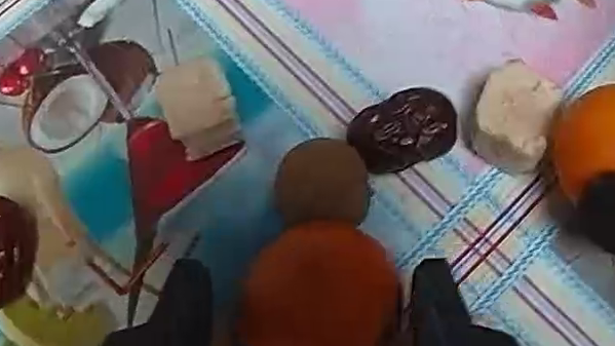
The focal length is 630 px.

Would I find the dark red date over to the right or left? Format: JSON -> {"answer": "right"}
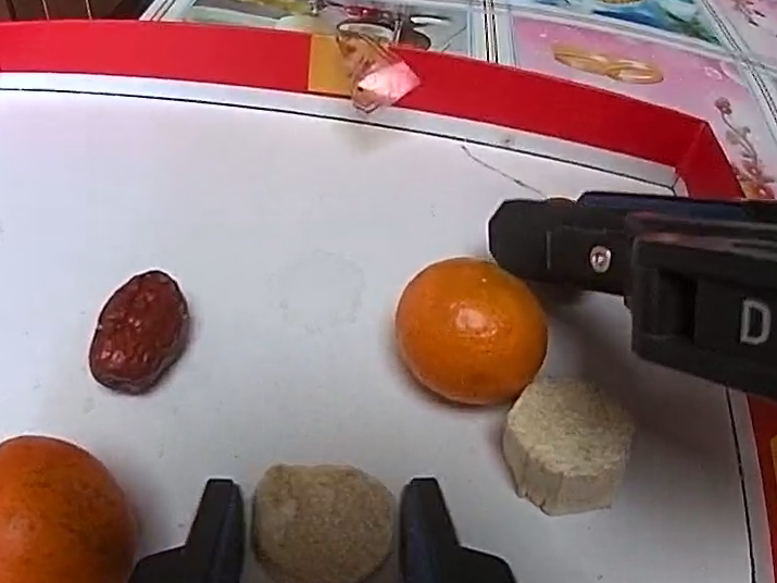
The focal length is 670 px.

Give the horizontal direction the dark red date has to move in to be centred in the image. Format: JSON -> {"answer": "right"}
